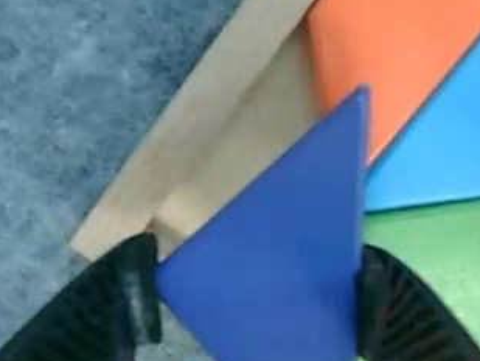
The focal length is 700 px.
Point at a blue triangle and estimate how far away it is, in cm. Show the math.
Location: (261, 287)
Edge pixels: (157, 277), (354, 287)
Size in pixels = √((354 - 157)² + (287 - 277)²) = 197 px
True size ≈ 3.1 cm
Depth = focal length × true size / size in pixels = 700 × 3.1 / 197 = 11.0 cm
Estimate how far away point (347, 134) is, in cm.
10.8
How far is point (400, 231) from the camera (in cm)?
12.9
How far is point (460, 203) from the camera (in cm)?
12.7
